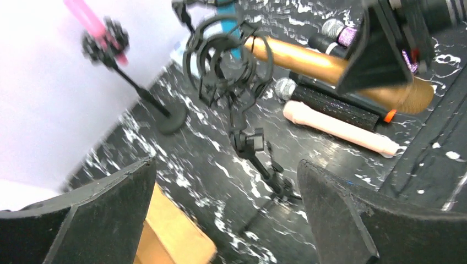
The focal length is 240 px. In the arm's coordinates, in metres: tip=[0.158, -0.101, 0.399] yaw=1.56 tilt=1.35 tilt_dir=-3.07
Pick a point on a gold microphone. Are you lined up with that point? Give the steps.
Gold microphone: pixel (407, 97)
Going straight down, the gripper lands at: (288, 223)
Error right in the picture ~ 0.170 m
Error up in the picture ~ 0.107 m
Picture right, in the arm's axes = (cos(yaw), sin(yaw)) = (cos(1.56), sin(1.56)) = (0.011, 1.000)
Picture up, in the arm's axes = (-sin(yaw), cos(yaw)) = (-1.000, 0.011)
Move = error right * picture right + error up * picture up = 0.170 * (0.011, 1.000) + 0.107 * (-1.000, 0.011) = (-0.105, 0.171) m
New position = tip + move = (0.158, -0.101) + (-0.105, 0.171) = (0.053, 0.070) m
Length of the move = sqrt((-0.105)**2 + 0.171**2) = 0.201 m
Lined up (within 0.02 m)? 0.201 >= 0.02, so no
